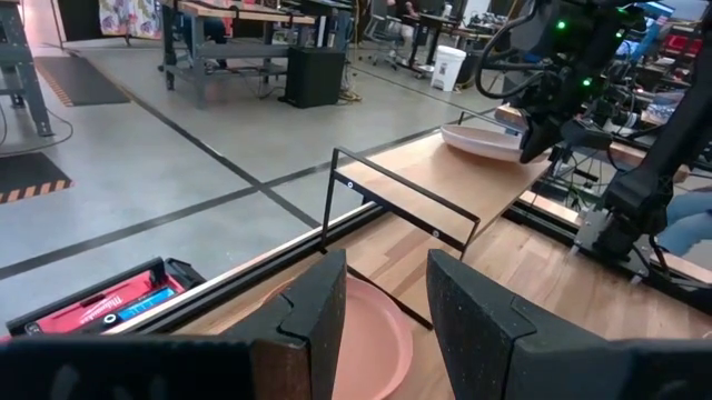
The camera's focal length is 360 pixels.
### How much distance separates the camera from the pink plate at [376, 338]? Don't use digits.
forty-four centimetres

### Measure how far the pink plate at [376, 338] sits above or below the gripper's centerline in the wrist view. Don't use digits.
twenty-five centimetres down

